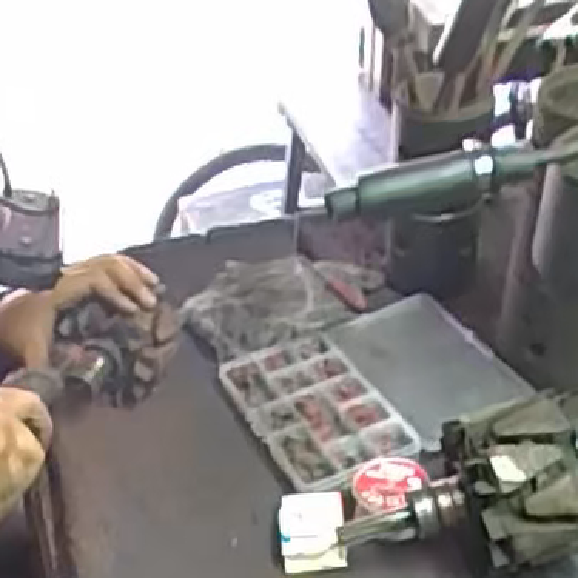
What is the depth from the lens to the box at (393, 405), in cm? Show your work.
Edges: (254, 438), (490, 349)
Physical size across the line of sight ≈ 20.1 cm
Size in pixels = √((490 - 254)² + (438 - 349)²) = 252 px
Focal length ≈ 1080 px
Distance from the camera = focal length × physical size / size in pixels = 1080 × 20.1 / 252 = 86.1 cm
